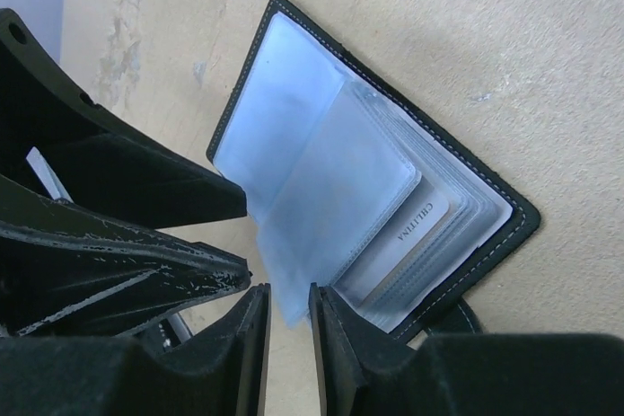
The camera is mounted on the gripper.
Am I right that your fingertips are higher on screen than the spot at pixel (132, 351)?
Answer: Yes.
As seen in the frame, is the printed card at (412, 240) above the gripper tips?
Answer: Yes.
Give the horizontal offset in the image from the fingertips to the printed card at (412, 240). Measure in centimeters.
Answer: It comes to 4.3 centimeters to the right.
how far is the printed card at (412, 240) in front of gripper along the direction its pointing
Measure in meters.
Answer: That'd be 0.008 meters.
